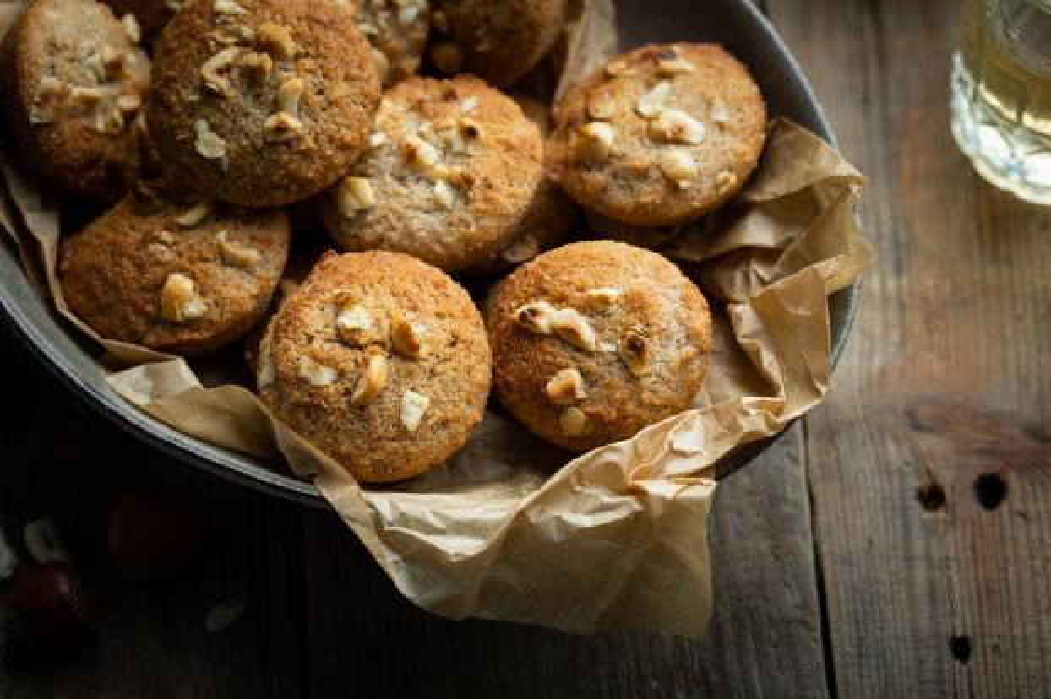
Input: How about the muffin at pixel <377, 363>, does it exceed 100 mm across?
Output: No
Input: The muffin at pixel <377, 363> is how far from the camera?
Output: The muffin at pixel <377, 363> has a depth from the camera of 19.0 in.
